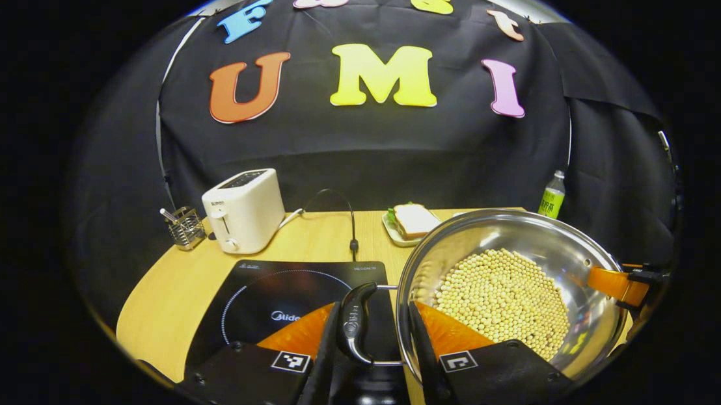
Along the viewing direction, how far away is the spot at pixel (520, 322), in m?
Answer:
~0.125m
What's the distance from my viewpoint to the spot at pixel (223, 325), in m?
Answer:
~0.178m
Depth check: which is nearer the camera, the spot at pixel (303, 236) or the spot at pixel (475, 282)?
Answer:
the spot at pixel (475, 282)
